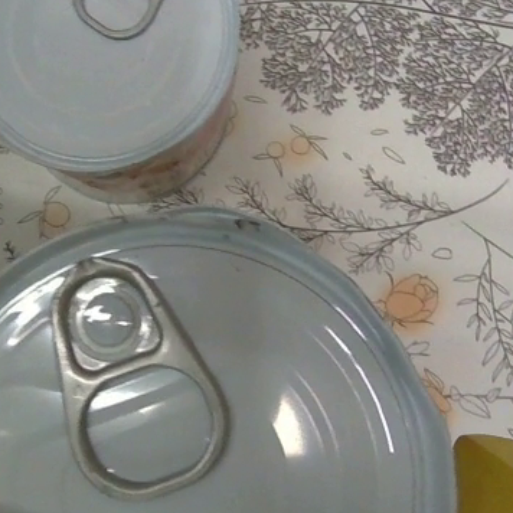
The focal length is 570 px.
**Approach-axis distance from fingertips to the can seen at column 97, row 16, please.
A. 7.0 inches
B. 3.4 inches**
B

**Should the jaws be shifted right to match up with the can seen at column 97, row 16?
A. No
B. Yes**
A

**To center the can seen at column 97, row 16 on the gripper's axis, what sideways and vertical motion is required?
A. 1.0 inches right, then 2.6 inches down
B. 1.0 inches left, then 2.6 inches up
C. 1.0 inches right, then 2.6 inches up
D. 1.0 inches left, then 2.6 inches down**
B

